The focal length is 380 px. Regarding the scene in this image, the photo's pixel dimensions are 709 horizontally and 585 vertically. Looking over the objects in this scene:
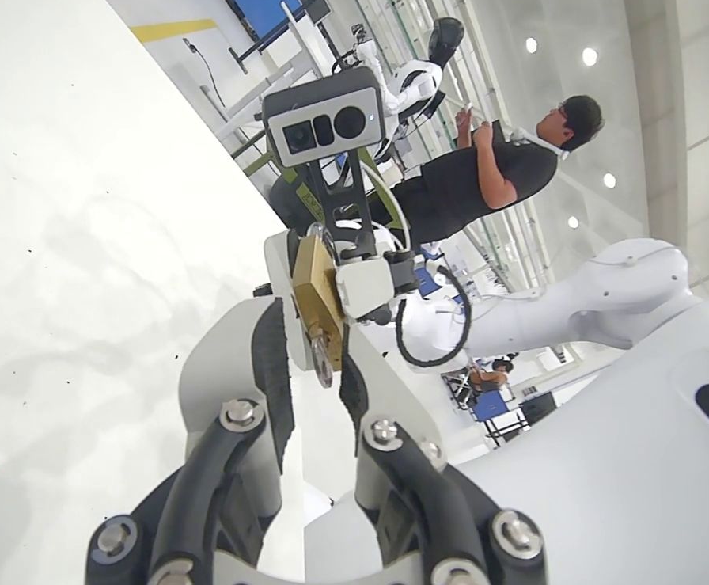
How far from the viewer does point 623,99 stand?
14.189 ft

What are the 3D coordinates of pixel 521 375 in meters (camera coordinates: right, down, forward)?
(2.466, 1.224, 5.585)

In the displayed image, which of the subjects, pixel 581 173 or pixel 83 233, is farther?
pixel 581 173

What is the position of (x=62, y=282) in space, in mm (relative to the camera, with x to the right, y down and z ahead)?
(-183, -8, 224)

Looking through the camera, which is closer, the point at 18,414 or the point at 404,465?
the point at 404,465

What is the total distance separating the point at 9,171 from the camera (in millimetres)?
229

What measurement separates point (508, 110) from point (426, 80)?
3664mm

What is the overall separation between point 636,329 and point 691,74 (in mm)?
4500

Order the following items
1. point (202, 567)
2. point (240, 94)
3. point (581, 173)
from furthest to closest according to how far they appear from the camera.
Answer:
1. point (581, 173)
2. point (240, 94)
3. point (202, 567)

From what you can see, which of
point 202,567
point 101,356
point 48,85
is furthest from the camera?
point 48,85

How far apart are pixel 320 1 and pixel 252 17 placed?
106.8 cm

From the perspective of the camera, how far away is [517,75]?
515.2cm

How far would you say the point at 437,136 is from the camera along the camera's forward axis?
17.604ft

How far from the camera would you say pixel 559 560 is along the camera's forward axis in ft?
1.002

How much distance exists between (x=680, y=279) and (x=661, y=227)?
554.0 centimetres

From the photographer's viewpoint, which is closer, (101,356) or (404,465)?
(404,465)

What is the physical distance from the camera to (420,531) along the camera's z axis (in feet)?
0.218

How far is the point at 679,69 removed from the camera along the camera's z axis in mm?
3533

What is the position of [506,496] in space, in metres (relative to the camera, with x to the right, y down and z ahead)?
(0.152, 0.202, 0.358)

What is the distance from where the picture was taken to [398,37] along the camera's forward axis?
5.241m

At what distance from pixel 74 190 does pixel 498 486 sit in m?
0.461

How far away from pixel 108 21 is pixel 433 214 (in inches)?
69.35

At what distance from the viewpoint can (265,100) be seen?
22.4 centimetres
